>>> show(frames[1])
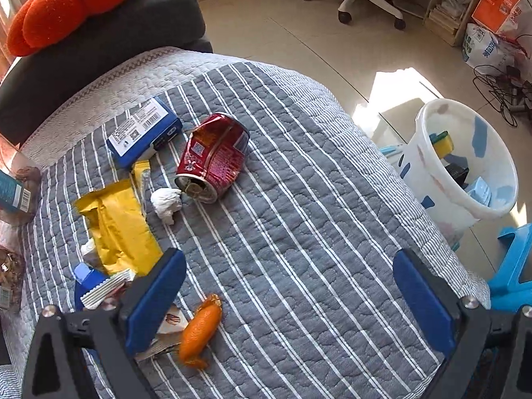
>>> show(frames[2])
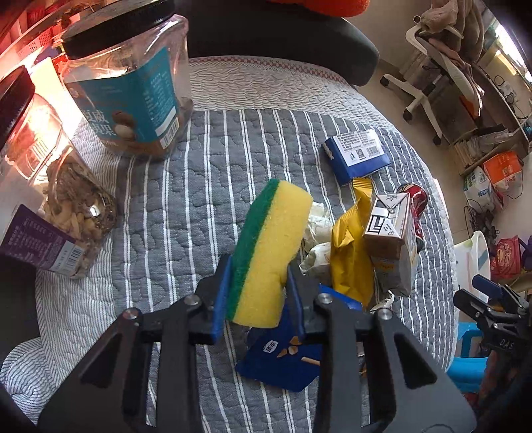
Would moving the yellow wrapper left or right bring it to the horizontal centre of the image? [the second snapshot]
left

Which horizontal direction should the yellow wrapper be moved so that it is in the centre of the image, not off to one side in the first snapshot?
right

